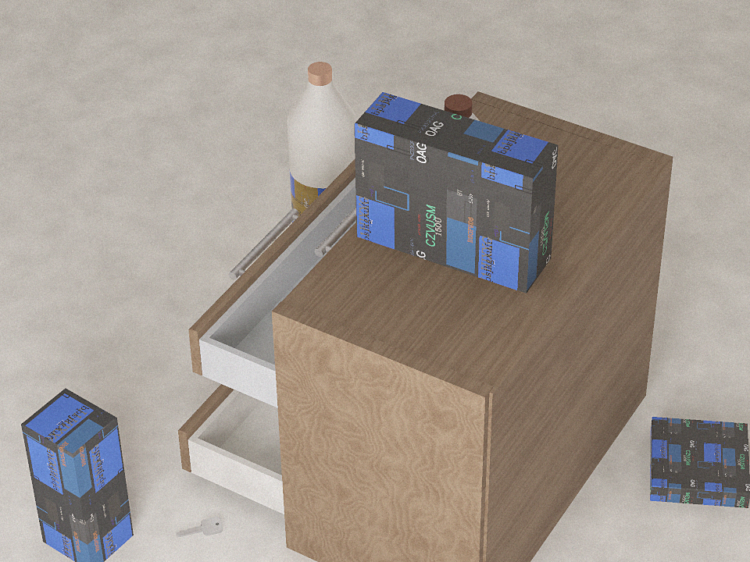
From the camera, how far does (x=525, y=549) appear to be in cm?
219.8

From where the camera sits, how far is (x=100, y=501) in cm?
218.1

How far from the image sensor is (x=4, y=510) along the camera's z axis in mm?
2302

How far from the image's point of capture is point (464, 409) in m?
1.94

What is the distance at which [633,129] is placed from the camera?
284.3cm

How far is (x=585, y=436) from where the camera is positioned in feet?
7.41

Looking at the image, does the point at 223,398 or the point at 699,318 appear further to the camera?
the point at 699,318

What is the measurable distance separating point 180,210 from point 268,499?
1.934 feet

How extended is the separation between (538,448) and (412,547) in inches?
6.90

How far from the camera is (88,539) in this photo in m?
2.19

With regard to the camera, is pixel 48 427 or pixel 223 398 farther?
pixel 223 398

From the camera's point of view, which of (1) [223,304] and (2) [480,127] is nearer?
(2) [480,127]

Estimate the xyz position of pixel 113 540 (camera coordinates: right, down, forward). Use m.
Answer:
(-0.300, 0.298, 2.238)

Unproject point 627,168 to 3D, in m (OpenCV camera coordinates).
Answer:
(0.283, -0.126, 2.181)

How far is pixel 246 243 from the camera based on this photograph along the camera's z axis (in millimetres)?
2661

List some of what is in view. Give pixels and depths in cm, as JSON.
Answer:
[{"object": "box", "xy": [455, 190], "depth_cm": 198.5}]

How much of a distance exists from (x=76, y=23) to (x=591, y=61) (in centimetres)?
80.6

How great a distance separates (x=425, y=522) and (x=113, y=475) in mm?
362
